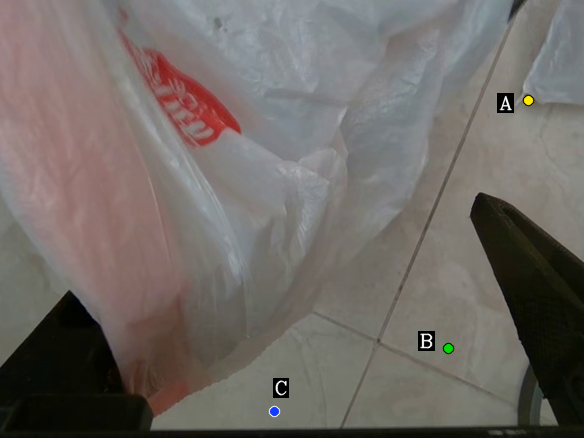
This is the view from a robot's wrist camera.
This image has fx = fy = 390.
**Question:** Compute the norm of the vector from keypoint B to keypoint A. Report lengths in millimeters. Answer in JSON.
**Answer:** {"answer_mm": 259}

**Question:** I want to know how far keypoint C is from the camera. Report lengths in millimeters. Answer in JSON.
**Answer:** {"answer_mm": 397}

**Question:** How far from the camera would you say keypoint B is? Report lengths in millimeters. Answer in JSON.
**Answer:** {"answer_mm": 377}

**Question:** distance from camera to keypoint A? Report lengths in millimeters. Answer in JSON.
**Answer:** {"answer_mm": 389}

